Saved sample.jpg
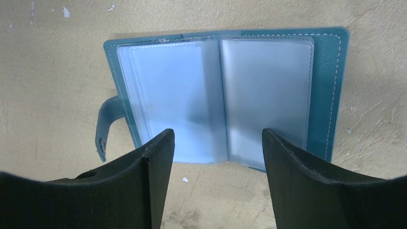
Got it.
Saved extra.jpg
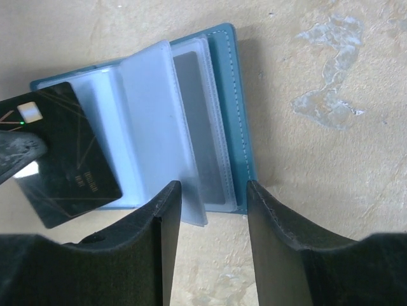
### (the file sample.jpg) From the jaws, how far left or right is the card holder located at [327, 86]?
Right: 7.2 cm

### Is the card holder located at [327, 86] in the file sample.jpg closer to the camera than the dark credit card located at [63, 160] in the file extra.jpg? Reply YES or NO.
YES

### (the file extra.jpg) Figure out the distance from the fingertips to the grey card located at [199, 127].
Approx. 3.2 cm

